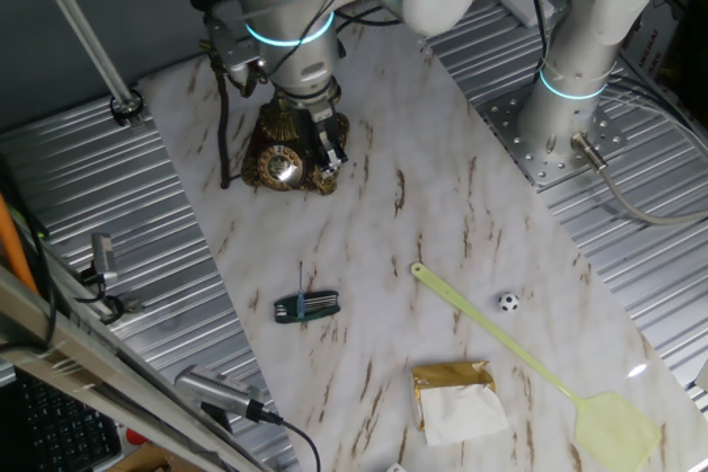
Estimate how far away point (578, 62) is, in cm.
101.3
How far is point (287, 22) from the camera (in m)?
0.646
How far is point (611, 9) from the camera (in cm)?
89.4
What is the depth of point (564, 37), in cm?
99.8
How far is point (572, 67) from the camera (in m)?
1.027
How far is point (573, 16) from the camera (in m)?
0.959
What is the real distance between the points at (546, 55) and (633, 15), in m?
0.171
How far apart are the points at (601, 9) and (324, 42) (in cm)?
44.0
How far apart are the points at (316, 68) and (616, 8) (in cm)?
47.1
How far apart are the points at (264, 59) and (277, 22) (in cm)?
7.7
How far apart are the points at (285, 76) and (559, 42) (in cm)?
50.9
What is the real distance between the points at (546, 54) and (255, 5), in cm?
59.5
